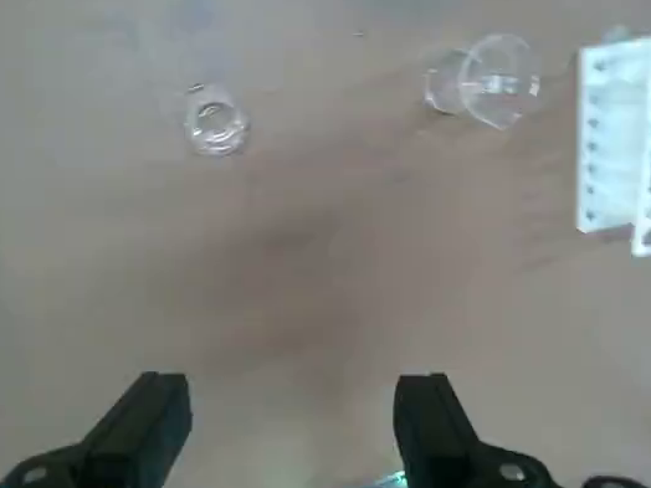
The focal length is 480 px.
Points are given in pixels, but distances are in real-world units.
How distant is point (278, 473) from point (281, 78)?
19.31 inches

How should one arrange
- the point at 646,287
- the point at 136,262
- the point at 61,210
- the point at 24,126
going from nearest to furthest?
the point at 24,126, the point at 61,210, the point at 136,262, the point at 646,287

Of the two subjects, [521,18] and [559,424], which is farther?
[559,424]

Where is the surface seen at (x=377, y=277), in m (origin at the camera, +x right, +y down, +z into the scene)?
(0.061, 0.039, 0.570)

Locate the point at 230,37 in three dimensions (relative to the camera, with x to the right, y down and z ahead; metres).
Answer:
(-0.092, -0.199, 0.457)

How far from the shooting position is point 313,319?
0.570 m

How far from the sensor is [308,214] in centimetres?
52.9

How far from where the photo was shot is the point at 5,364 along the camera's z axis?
51.2 centimetres

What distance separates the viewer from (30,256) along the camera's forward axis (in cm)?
48.3

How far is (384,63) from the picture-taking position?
1.622 ft

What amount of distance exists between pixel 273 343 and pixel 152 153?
253 mm

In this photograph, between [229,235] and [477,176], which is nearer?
[229,235]

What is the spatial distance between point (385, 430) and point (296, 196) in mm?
342

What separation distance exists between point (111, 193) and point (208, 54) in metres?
0.168

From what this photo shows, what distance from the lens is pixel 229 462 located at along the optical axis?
61.0 centimetres

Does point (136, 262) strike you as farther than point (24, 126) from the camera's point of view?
Yes

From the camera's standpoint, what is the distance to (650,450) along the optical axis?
766 mm

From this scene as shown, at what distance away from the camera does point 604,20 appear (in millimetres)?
528

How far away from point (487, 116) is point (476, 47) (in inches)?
2.90

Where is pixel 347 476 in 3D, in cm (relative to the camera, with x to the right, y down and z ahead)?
(2.9, 31.5, 65.5)

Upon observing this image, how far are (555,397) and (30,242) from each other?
69.7cm

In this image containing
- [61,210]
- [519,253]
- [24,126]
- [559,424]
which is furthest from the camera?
[559,424]

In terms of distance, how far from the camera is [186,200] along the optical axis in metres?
0.497
